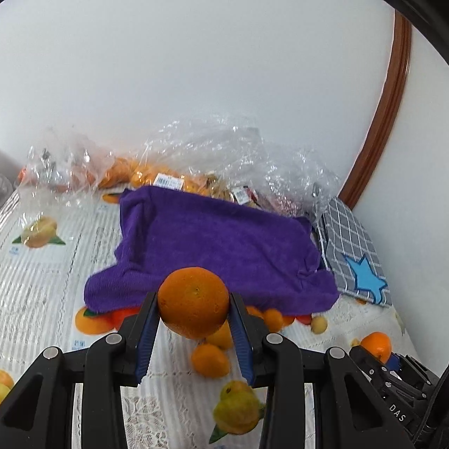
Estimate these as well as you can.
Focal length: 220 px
1. In a left-right mirrored copy of the photo, which side of the pale yellow fruit seen at (x=38, y=234) is the big orange seen at (x=193, y=301) on, left or right?
left
2. With one ping from a sonar on the camera, would it pick up the echo off the big orange seen at (x=193, y=301) before the one off the pale yellow fruit seen at (x=38, y=234)?
yes
3. Which side of the big orange seen at (x=193, y=301) needs a block so the pale yellow fruit seen at (x=38, y=234) can't slide sideways into it, left or right, from the camera's view?
left
4. Suppose a leash fixed at the camera lets a toy go as far as the big orange seen at (x=193, y=301) at most. Could the toy get to the pale yellow fruit seen at (x=38, y=234)?
no
